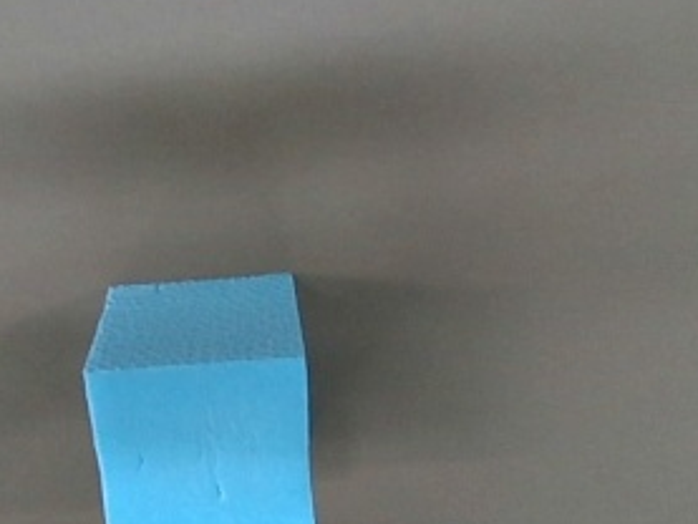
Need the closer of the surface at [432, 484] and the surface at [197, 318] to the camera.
The surface at [197, 318]
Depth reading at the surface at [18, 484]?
330 millimetres
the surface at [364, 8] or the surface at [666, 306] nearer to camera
The surface at [364, 8]
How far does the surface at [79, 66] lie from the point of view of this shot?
280 millimetres
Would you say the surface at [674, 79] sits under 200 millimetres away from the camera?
No
